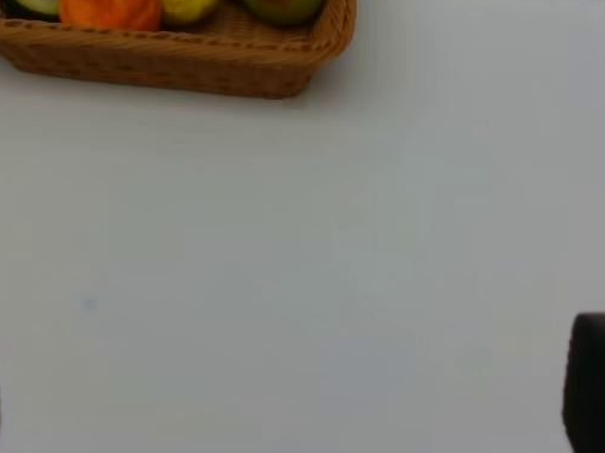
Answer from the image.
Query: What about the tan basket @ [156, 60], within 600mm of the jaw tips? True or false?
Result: true
